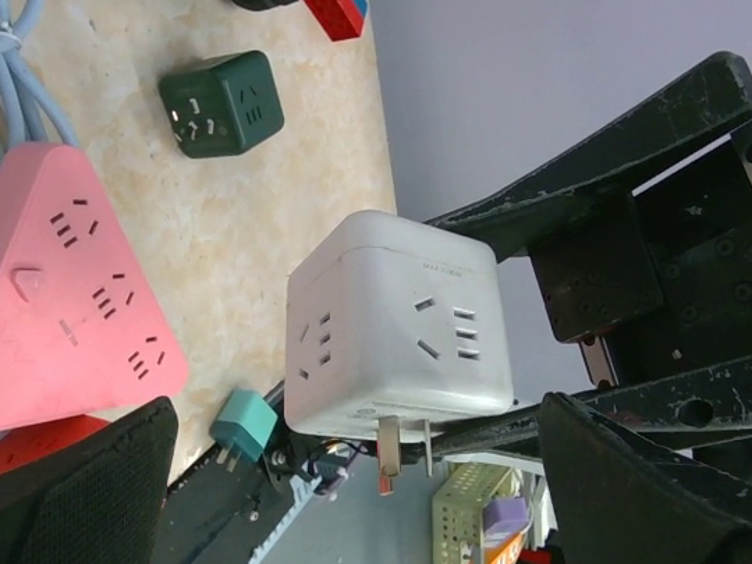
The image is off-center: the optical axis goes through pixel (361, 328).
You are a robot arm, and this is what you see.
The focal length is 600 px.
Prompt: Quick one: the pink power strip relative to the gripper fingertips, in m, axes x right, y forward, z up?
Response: -0.143, 0.129, 0.011

